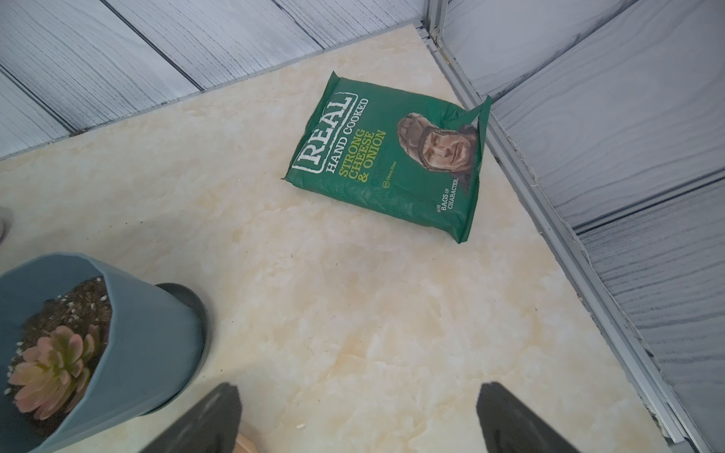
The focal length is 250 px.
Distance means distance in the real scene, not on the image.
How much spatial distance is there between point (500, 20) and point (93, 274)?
561mm

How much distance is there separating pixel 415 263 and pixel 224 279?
0.766 ft

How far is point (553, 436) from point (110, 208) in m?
0.520

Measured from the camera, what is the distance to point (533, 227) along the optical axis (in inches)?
11.89

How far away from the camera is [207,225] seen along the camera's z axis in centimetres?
34.3

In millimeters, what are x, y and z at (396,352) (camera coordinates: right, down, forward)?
(39, 114, 266)

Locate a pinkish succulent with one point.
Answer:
(54, 369)

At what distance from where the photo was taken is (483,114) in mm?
344

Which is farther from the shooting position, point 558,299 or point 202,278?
point 202,278

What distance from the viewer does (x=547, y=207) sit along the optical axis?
1.176 ft

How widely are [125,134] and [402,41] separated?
19.40 inches

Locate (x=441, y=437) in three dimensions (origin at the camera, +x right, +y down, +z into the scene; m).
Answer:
(0.077, 0.175, 0.236)

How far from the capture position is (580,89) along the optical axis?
0.289 meters

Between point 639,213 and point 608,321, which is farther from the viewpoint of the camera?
point 608,321

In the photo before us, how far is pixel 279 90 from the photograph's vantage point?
0.424m

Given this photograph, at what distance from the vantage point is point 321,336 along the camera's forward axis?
0.278m

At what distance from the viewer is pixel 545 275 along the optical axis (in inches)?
11.02

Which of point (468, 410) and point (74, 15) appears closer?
point (468, 410)
